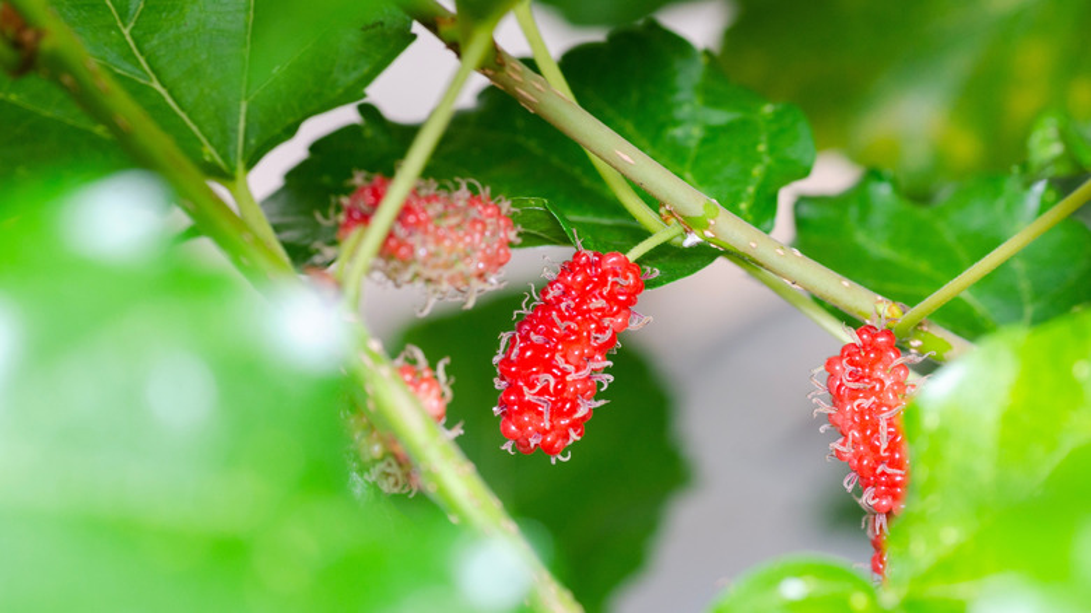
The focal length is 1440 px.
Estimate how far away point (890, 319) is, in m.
0.162
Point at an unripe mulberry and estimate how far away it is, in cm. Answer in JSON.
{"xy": [870, 426], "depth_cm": 15.3}
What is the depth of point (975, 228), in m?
0.220
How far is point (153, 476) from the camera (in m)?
0.105
